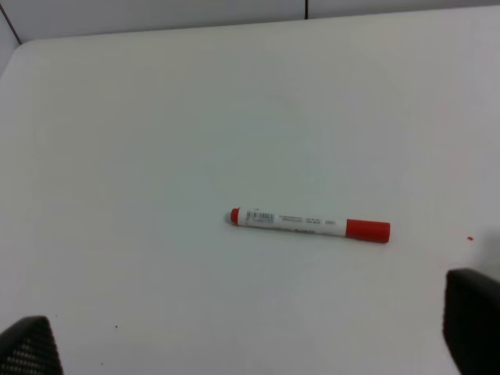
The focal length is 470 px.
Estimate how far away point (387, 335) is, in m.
0.358
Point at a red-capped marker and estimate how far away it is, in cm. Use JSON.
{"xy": [358, 230], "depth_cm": 40.6}
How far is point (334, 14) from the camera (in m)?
0.648
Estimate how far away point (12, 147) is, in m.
0.511
